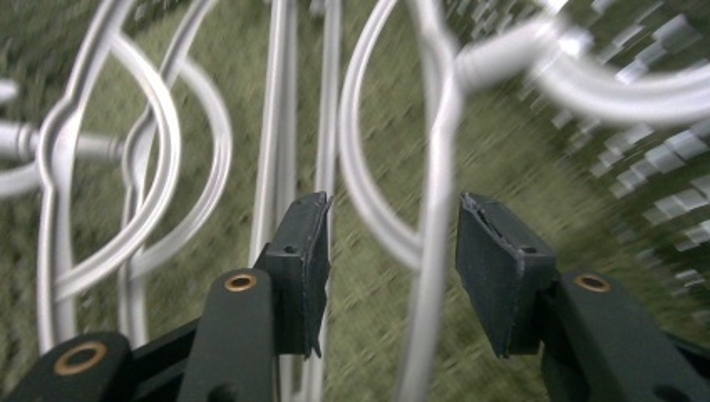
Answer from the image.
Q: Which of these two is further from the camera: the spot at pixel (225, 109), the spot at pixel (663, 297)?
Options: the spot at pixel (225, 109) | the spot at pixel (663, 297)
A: the spot at pixel (225, 109)
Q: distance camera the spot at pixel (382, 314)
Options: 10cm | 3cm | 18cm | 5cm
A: 18cm
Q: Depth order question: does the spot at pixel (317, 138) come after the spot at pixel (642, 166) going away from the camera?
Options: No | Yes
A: Yes
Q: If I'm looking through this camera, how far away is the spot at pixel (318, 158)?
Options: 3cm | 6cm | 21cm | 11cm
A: 21cm
